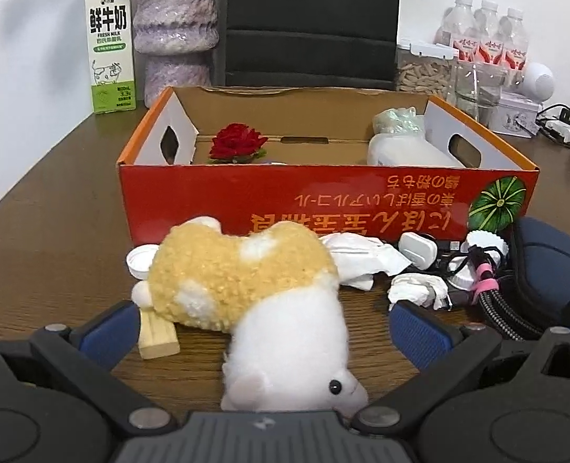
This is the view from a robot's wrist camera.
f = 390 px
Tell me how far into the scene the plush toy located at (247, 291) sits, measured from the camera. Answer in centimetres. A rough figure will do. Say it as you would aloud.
Nineteen centimetres
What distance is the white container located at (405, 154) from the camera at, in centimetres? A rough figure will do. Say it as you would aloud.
Thirty-six centimetres
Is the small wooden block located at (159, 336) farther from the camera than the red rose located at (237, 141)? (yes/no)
No
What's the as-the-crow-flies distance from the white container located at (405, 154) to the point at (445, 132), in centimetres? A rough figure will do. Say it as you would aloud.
Eleven centimetres
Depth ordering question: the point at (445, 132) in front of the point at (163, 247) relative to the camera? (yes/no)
No
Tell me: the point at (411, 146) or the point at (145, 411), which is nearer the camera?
The point at (145, 411)
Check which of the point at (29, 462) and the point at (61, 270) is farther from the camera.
The point at (61, 270)
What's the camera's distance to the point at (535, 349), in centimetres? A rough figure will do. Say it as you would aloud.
Eight centimetres
